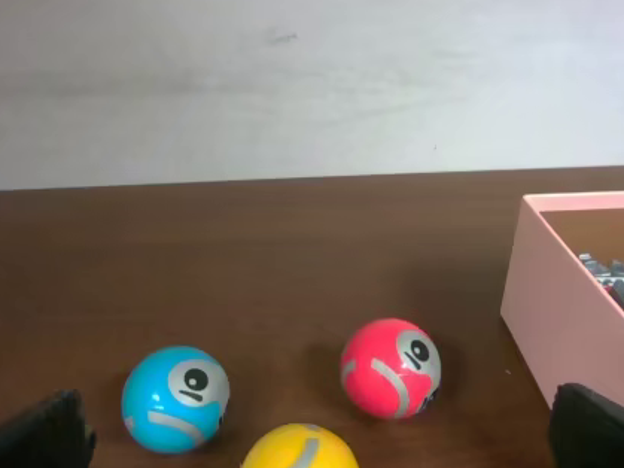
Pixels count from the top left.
Q1. For the blue ball at <176, 397> to be kept by the crop, which half of the frame should be trimmed off, left or right?
(A) left
(B) right
A1. B

Q2. Would moving the red ball at <390, 364> leftward in the camera view bring it horizontally closer to the blue ball at <176, 397>?
(A) no
(B) yes
A2. B

